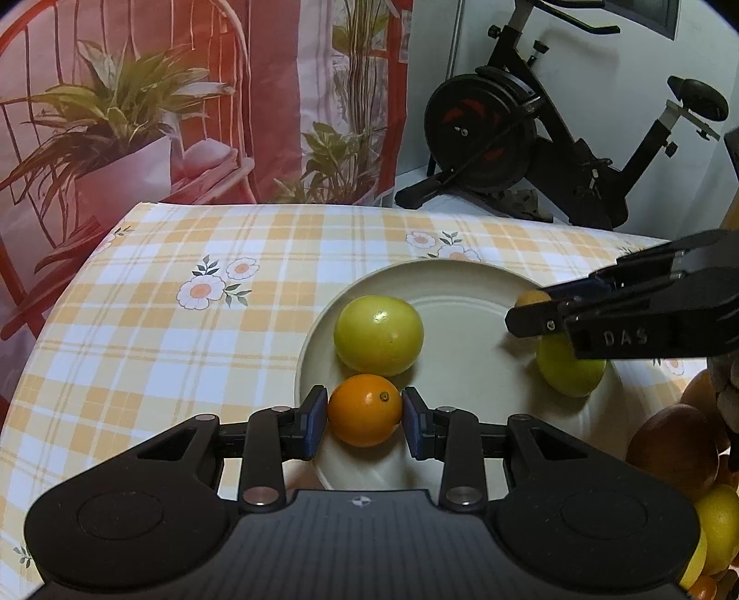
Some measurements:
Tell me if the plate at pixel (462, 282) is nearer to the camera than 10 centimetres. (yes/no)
No.

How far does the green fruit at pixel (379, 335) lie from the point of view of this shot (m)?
0.174 metres.

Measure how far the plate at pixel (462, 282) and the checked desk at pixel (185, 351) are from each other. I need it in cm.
19.7 centimetres.

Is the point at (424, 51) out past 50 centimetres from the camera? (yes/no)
Yes.

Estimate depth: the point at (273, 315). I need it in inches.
9.2 inches.

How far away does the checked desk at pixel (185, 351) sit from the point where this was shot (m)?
0.208 metres.

